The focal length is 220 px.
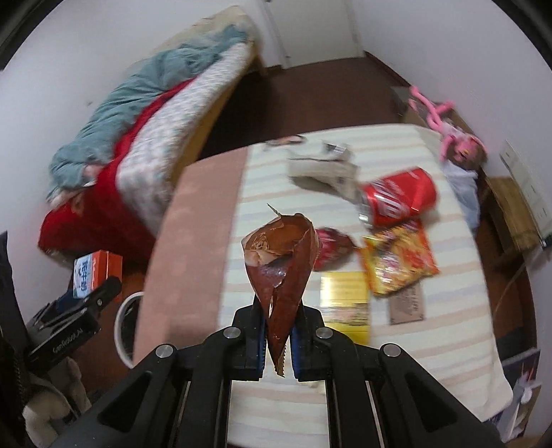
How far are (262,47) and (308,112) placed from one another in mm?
1319

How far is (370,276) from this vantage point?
248 mm

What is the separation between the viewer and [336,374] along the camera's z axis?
5.2 centimetres

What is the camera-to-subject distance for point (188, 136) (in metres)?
0.686

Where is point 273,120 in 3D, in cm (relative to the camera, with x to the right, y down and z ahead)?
(-1.6, -69.8, 137.7)

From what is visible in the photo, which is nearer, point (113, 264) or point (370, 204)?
point (113, 264)

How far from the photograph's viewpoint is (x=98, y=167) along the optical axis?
25.01 inches

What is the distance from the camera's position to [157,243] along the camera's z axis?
419mm

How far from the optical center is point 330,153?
1.044ft

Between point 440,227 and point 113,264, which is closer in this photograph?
point 113,264

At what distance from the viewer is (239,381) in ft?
0.759

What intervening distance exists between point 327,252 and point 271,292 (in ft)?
0.634

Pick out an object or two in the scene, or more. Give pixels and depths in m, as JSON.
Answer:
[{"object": "crumpled brown wrapper", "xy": [282, 262], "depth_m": 0.089}, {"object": "pale torn wrapper", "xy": [322, 169], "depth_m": 0.318}, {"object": "orange snack bag", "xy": [400, 259], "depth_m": 0.238}, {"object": "pink toy", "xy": [454, 141], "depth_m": 0.596}, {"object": "red soda can", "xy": [400, 202], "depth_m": 0.244}, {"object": "yellow packet", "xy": [345, 301], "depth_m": 0.242}]

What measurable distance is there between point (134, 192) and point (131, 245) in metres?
0.295

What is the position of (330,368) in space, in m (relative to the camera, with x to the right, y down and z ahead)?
(0.018, 0.048, 0.060)

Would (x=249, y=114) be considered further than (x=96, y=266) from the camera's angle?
Yes

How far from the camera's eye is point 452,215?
0.845 feet

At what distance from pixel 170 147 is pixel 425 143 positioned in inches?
26.52
